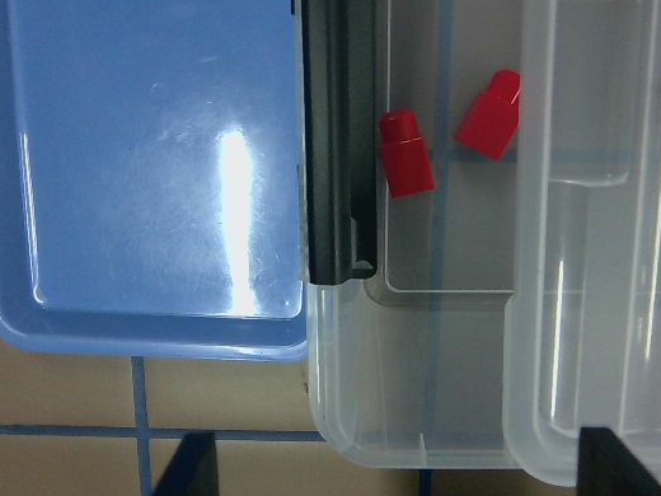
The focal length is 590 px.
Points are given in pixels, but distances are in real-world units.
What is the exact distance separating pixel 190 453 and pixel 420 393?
37.1 cm

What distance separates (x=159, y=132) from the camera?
438 mm

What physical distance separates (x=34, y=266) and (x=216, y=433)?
0.649ft

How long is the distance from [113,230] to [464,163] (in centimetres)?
27.2

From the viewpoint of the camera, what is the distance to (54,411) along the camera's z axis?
501 millimetres

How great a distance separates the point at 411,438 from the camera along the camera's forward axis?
1.054ft

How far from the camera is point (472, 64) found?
417 millimetres

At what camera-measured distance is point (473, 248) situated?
451 millimetres

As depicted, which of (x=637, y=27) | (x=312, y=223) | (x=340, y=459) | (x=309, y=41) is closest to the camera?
(x=309, y=41)

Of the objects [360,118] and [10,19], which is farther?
[10,19]

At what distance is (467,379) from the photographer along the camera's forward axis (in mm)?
479

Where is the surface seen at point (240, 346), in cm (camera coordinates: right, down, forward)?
(-6.8, 7.5, 45.6)

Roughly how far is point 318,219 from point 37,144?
27.9 cm

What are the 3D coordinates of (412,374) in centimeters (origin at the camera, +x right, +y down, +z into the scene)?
(6.7, 10.3, 48.0)

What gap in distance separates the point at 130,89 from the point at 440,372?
32.3cm

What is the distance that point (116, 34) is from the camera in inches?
16.59

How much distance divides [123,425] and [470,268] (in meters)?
0.31

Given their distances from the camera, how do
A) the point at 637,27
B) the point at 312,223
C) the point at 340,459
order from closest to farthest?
the point at 312,223 < the point at 637,27 < the point at 340,459

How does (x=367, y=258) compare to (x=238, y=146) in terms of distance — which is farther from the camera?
(x=238, y=146)

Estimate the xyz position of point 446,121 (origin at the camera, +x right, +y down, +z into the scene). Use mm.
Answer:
(85, -93, 428)

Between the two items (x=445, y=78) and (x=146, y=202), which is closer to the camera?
(x=445, y=78)

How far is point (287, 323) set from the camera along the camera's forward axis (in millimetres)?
469

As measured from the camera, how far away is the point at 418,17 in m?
0.41
